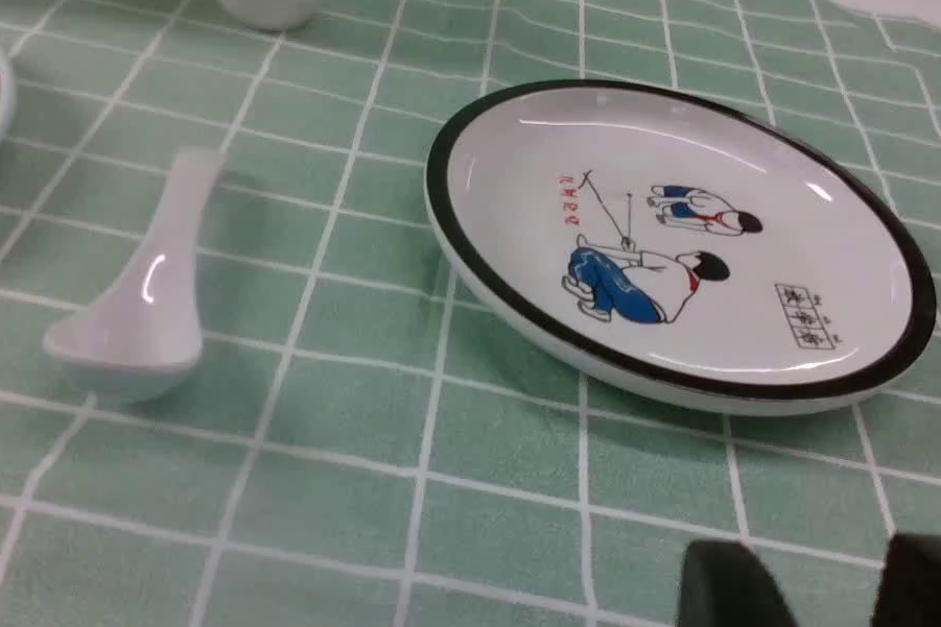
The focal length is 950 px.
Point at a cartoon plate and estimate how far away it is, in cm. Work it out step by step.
Pixel: (676, 241)
Opposite edges: (435, 138), (916, 359)
Apparent size = sqrt((916 - 435)**2 + (359 - 138)**2) = 529 px
Physical size ~ 19.1 cm
Depth = focal length * physical size / apparent size = 950 * 19.1 / 529 = 34.3 cm
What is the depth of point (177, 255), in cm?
31.1
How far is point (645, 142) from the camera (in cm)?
42.2
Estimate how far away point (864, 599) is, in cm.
27.4
